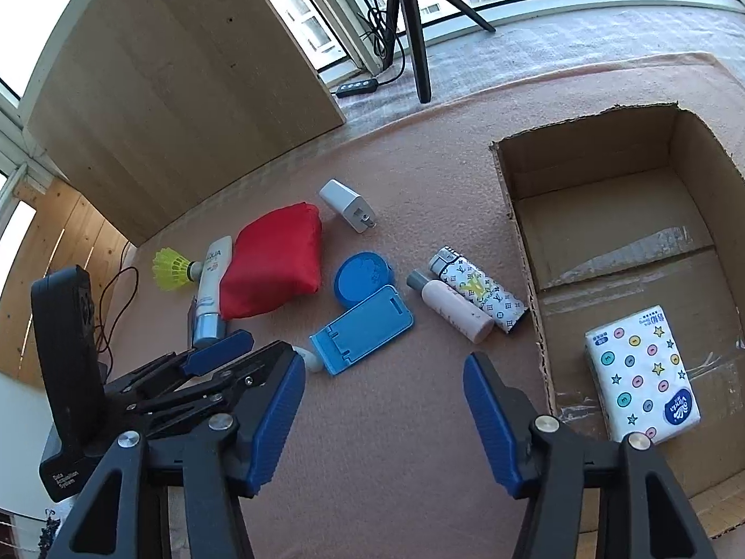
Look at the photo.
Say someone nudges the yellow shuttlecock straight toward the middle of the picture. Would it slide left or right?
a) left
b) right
b
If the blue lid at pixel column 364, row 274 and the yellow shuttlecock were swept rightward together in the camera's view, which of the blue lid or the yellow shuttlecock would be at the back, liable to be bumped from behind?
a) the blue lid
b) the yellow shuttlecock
b
